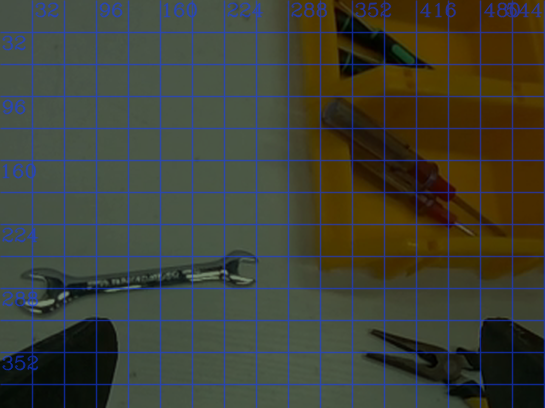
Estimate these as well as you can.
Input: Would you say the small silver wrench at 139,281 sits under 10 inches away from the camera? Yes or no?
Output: No
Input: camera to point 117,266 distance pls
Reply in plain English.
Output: The distance from the camera to point 117,266 is 15.4 inches.
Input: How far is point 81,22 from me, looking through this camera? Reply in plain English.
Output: Point 81,22 lies at roughly 17.8 inches from the camera.
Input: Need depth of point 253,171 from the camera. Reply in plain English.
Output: The distance between the lens and point 253,171 is 17.3 inches.
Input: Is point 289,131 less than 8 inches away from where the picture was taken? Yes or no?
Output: No
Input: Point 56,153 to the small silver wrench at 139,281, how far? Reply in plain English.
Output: The segment joining point 56,153 and the small silver wrench at 139,281 has a length of 4.0 inches.
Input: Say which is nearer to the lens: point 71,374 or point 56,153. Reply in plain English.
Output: Looking at point 71,374 and point 56,153, the camera sits closer to point 71,374.
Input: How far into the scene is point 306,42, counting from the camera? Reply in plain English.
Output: The estimated depth of point 306,42 from the camera is 17.9 inches.
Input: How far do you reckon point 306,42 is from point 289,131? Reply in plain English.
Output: The distance from point 306,42 to point 289,131 is 2.6 inches.
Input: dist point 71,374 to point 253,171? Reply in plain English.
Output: Between point 71,374 and point 253,171, the distance is 12.6 inches.
